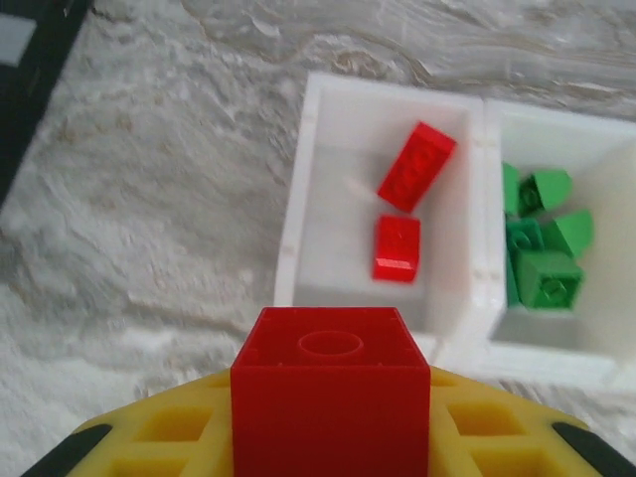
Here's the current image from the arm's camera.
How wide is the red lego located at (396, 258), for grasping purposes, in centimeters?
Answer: 3.2cm
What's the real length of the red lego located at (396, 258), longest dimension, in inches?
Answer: 1.9in.
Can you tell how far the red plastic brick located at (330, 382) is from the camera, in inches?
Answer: That's 2.4in.
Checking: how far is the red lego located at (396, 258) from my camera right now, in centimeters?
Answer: The red lego located at (396, 258) sits about 28.5cm away.
